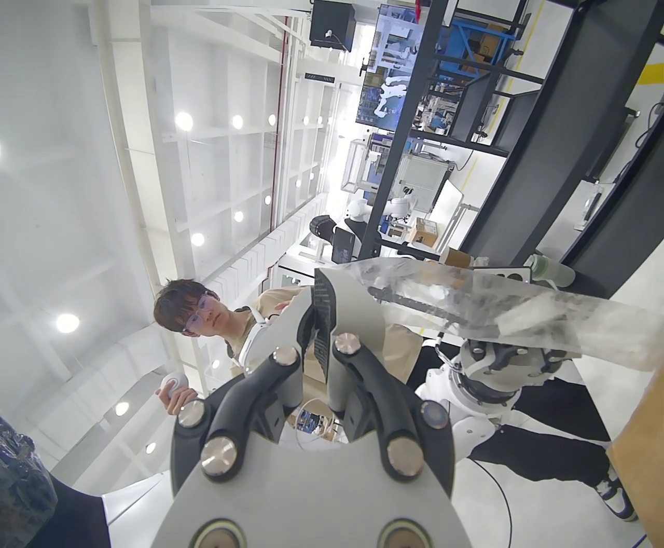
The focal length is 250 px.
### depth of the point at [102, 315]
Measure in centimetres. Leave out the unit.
259.7

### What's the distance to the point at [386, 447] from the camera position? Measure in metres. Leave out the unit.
0.058

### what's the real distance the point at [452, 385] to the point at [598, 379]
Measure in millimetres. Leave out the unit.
295

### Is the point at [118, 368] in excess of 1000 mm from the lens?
Yes

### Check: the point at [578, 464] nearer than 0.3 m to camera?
No

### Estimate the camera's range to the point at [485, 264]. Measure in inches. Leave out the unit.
26.0

